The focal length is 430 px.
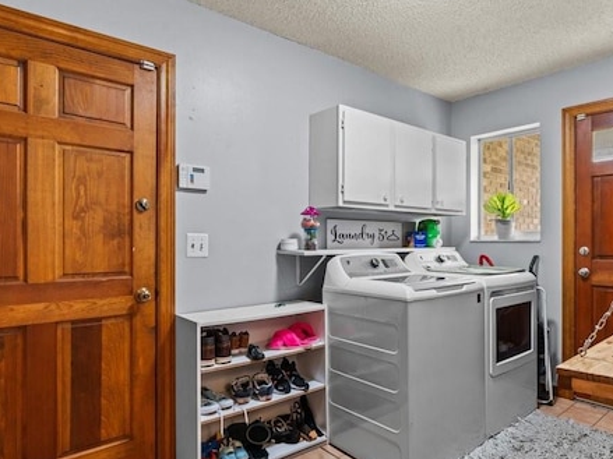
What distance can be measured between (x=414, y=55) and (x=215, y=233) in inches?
70.1

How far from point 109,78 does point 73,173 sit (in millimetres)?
484

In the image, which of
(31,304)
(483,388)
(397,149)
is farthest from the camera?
(397,149)

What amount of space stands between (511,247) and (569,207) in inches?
20.9

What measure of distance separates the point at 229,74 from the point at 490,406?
2442mm

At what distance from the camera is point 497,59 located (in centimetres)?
291

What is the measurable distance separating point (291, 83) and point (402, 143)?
0.83 meters

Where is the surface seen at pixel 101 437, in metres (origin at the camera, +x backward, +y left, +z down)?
(-2.09, 0.95, 0.98)

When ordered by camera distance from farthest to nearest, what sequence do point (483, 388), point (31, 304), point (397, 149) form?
point (397, 149) → point (483, 388) → point (31, 304)

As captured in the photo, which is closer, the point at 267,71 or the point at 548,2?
the point at 548,2

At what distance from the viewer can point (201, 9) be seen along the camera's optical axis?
8.05 ft

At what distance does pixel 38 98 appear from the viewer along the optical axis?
6.59 feet

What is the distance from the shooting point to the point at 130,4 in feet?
7.35

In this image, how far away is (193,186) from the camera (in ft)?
7.71

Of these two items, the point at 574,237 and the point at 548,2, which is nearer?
the point at 548,2

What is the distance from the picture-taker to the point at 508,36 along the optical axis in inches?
102

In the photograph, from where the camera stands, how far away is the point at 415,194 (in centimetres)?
297

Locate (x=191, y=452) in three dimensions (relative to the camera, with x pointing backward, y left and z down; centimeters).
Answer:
(-208, 54, 108)

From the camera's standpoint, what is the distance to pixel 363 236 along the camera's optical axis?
3.12 meters

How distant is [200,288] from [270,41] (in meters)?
1.53

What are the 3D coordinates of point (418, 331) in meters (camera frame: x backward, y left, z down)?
(-2.04, -0.55, 0.50)

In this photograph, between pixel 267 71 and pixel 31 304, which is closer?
pixel 31 304

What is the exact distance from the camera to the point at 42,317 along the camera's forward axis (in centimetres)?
198
